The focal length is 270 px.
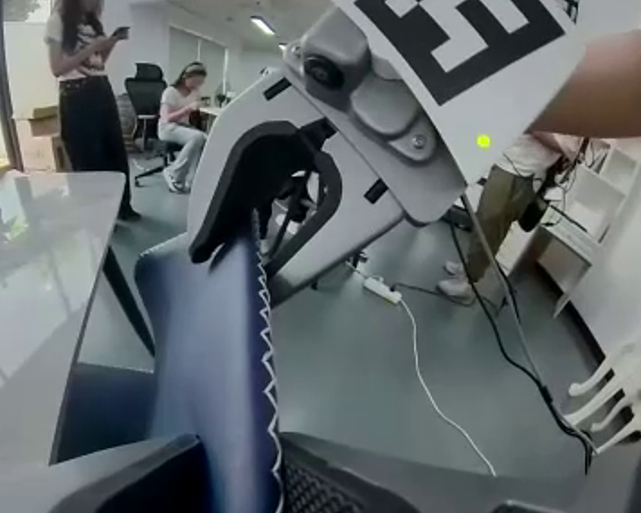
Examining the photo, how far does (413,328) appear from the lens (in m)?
1.539

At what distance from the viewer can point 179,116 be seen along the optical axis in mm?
2092

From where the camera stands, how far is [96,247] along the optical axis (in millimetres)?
237

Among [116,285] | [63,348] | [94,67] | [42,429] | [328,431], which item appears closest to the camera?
[42,429]

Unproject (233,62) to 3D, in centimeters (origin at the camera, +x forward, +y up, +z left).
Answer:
(529.1, 435.3, 158.2)

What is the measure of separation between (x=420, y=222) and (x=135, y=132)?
9.191ft

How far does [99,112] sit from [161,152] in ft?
3.532

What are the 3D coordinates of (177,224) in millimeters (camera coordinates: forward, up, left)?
(1755, 261, 992)

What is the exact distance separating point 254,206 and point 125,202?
1976mm

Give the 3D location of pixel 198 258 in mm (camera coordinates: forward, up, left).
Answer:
(148, 0, 70)

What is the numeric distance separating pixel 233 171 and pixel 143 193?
2.522 metres

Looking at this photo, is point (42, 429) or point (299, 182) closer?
point (42, 429)

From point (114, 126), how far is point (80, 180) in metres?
1.315

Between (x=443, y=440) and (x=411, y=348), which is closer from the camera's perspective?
(x=443, y=440)

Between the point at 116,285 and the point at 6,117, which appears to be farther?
the point at 6,117

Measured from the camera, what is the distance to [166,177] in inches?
86.20

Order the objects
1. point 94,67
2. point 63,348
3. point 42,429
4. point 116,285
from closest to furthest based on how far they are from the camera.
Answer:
point 42,429 → point 63,348 → point 116,285 → point 94,67

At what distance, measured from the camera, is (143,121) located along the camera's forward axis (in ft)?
6.486

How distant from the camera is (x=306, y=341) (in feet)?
3.960

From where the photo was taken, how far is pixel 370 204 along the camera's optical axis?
129mm

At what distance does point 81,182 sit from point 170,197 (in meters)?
1.975

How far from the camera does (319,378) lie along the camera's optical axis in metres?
1.053

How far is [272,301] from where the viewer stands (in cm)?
14.3
